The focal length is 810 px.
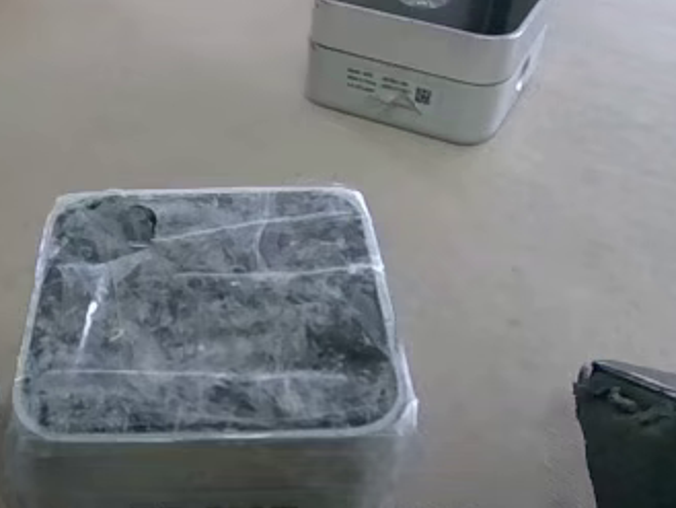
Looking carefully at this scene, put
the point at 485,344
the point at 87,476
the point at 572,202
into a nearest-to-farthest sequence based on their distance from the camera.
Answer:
the point at 87,476 → the point at 485,344 → the point at 572,202

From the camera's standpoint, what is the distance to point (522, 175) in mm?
152

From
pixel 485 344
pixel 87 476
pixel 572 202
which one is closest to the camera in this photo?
pixel 87 476

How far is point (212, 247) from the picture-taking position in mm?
102

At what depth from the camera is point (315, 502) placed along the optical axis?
0.285 feet

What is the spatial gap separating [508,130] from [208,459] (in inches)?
4.08

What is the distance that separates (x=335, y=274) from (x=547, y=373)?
3.5 centimetres

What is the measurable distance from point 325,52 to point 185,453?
4.06 inches

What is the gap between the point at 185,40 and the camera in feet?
0.601

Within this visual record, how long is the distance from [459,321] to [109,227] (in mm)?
52

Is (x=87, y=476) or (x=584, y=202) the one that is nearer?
(x=87, y=476)

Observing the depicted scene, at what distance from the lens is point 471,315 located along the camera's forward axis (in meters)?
0.122

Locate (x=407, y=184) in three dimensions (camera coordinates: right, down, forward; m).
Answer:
(0.012, -0.012, 0.149)

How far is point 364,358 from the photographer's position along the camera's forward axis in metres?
0.089

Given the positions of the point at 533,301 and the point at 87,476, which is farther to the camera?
the point at 533,301

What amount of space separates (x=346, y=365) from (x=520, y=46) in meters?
0.091

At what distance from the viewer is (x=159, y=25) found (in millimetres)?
188

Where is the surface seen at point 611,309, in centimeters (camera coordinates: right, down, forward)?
(4.0, 0.8, 12.6)

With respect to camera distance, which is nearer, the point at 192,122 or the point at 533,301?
the point at 533,301

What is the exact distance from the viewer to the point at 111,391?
82mm

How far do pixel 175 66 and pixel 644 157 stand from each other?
0.093 m

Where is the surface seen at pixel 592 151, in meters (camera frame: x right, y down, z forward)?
(0.046, -0.018, 0.160)

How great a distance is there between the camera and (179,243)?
0.101 m
